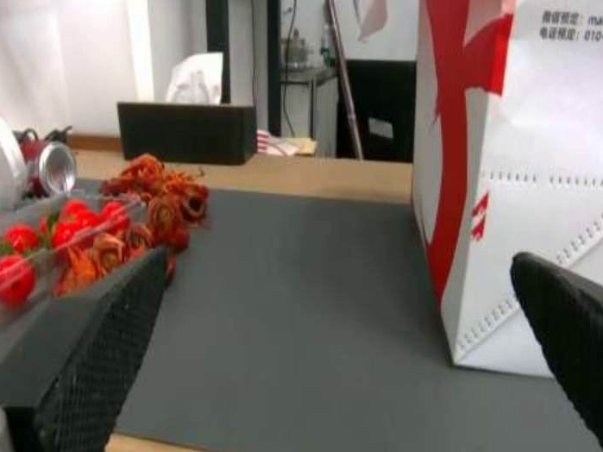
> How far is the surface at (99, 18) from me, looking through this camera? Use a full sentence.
The depth of the surface at (99, 18) is 0.771 m.
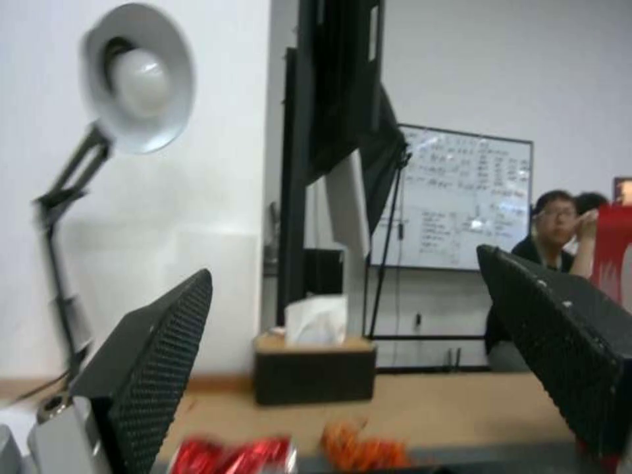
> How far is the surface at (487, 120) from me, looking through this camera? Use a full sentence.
The depth of the surface at (487, 120) is 2.673 m.
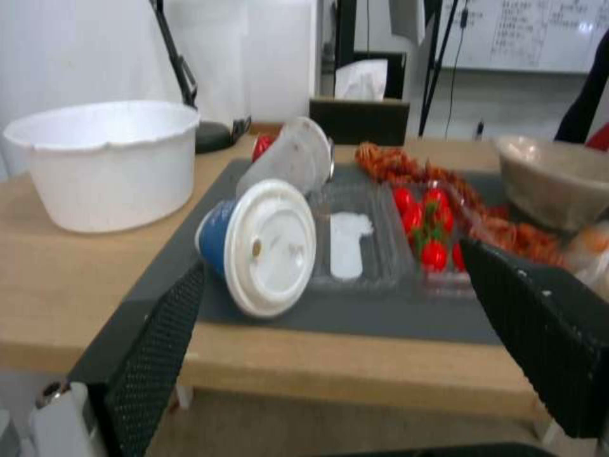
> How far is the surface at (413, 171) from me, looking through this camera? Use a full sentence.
The depth of the surface at (413, 171) is 0.509 m.
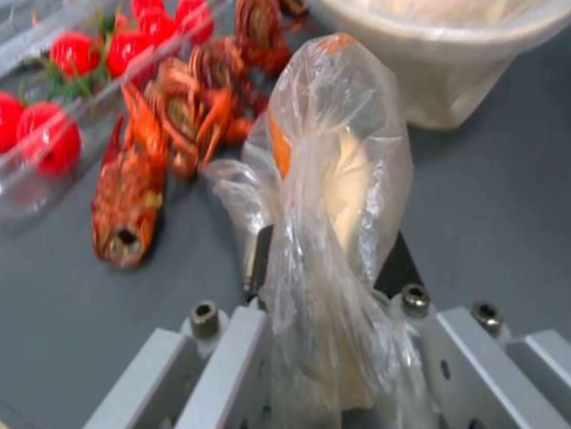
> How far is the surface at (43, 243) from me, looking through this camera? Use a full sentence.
The depth of the surface at (43, 243) is 0.155 m.
